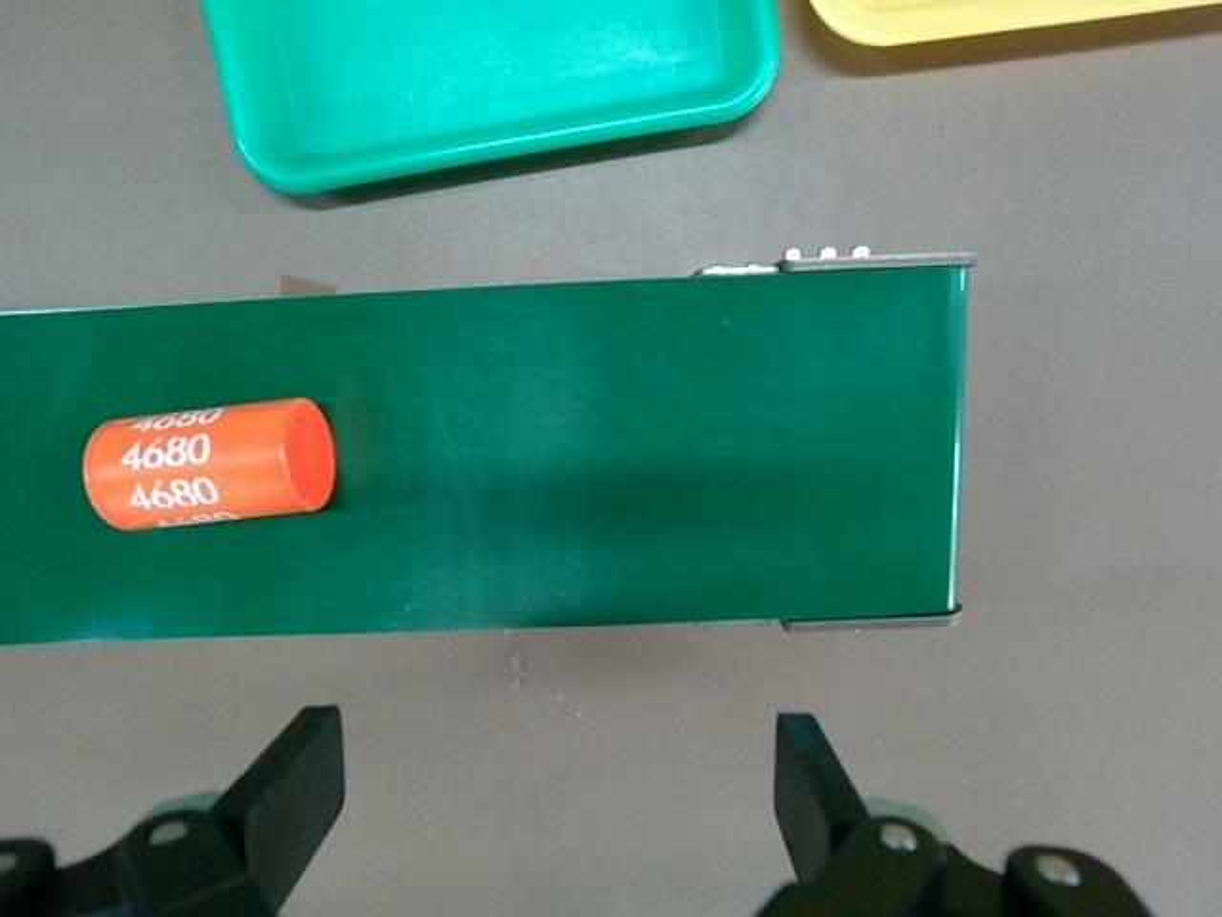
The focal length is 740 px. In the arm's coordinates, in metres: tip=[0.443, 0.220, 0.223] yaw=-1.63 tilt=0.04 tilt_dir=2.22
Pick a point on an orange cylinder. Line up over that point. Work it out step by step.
Orange cylinder: pixel (210, 463)
Going straight down, the gripper lands at: (599, 548)
Error right in the image: about -0.146 m
Error up in the image: about 0.043 m
Image right, in the arm's axes = (cos(yaw), sin(yaw)) = (cos(-1.63), sin(-1.63)) = (-0.059, -0.998)
Image up, in the arm's axes = (-sin(yaw), cos(yaw)) = (0.998, -0.059)
Move = error right * image right + error up * image up = -0.146 * (-0.059, -0.998) + 0.043 * (0.998, -0.059) = (0.052, 0.143) m
New position = tip + move = (0.443, 0.220) + (0.052, 0.143) = (0.495, 0.363) m
Distance to move = sqrt(0.052^2 + 0.143^2) = 0.152 m
Lined up already (within 0.02 m)? 0.152 >= 0.02, so no
